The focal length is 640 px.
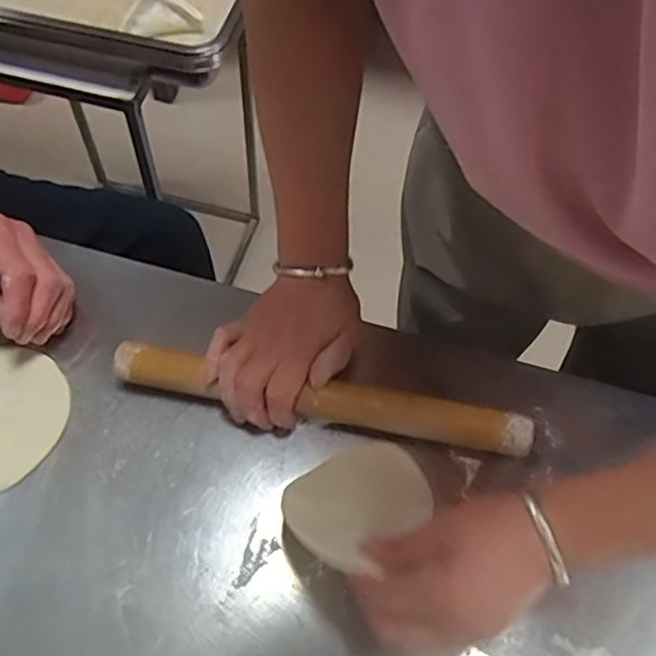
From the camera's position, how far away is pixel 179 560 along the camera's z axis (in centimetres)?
43.6

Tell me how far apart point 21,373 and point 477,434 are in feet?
1.162

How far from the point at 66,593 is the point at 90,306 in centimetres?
24.6

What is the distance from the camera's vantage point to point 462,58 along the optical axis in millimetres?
276

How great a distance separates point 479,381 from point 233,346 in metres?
0.207

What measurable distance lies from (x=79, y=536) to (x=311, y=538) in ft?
0.569

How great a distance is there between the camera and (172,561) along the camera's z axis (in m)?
0.435

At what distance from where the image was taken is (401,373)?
54.7 cm

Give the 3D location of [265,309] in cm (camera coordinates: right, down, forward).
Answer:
(-4.8, -1.3, 49.4)

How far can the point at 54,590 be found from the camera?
421 millimetres

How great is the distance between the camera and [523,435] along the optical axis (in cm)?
46.2

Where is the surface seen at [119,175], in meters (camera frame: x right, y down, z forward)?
(-0.491, -0.351, 1.539)

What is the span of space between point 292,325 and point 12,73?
0.572 m

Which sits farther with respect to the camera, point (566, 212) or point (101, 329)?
point (101, 329)

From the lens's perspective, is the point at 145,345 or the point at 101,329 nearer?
the point at 145,345

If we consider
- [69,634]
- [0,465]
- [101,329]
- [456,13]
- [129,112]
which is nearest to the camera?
[456,13]

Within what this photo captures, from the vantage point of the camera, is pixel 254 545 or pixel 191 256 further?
pixel 191 256

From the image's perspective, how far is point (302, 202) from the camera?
0.486 meters

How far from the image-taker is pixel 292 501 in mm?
427

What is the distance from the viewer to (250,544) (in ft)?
1.447

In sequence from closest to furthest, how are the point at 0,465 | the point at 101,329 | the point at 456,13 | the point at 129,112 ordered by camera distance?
1. the point at 456,13
2. the point at 0,465
3. the point at 101,329
4. the point at 129,112

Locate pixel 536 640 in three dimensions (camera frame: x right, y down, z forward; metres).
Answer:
(0.138, 0.208, 0.412)

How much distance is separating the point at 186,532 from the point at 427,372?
237 millimetres
